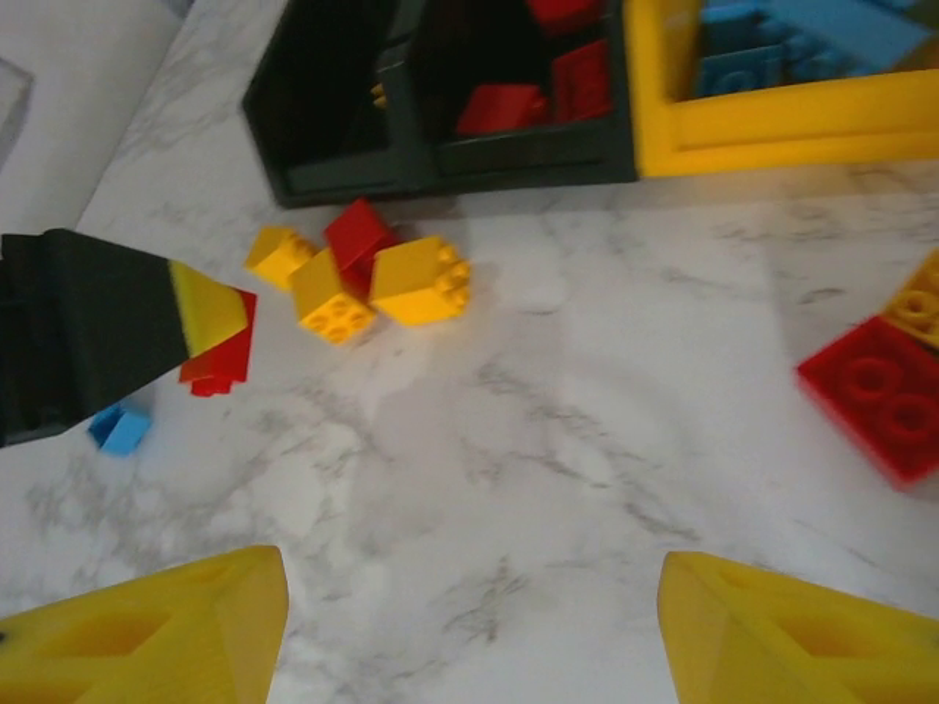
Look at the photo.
Q: how far are the fingertips from the yellow lego @ x=421, y=275 in metres? Format: JSON Answer: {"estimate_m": 0.212}
How far forward is the yellow brick @ x=330, y=311, measured from the fingertips along where the gripper points in metres? Format: JSON Answer: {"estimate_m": 0.233}
Where does the yellow brick @ x=330, y=311 sit, left or right, with respect to the gripper? Format: JSON Answer: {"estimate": "left"}
How far across, left or right, is the red lego @ x=872, y=380 from the jaws in metres? Format: JSON Use signs: + is right. Answer: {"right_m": 0.131}
How far ahead of the fingertips, in the direction they point, is the red lego @ x=872, y=380 in metres? Format: JSON Answer: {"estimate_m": 0.099}
